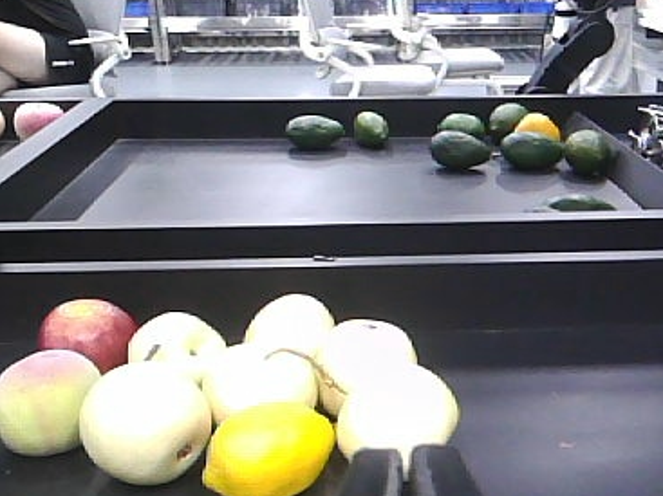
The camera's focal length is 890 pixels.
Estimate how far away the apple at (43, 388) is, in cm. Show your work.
True size ≈ 7.6 cm
Opposite edges: (24, 453), (55, 351)
Size in pixels = sqrt((55 - 24)^2 + (453 - 351)^2) = 107 px
Depth = focal length * true size / size in pixels = 890 * 7.6 / 107 = 63.2 cm
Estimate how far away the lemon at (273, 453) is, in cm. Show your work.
True size ≈ 8.0 cm
Opposite edges: (208, 453), (329, 453)
Size in pixels = 329 - 208 = 121 px
Depth = focal length * true size / size in pixels = 890 * 8.0 / 121 = 58.8 cm
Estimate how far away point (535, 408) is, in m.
0.718
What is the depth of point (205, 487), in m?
0.620
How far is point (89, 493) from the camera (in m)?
0.615
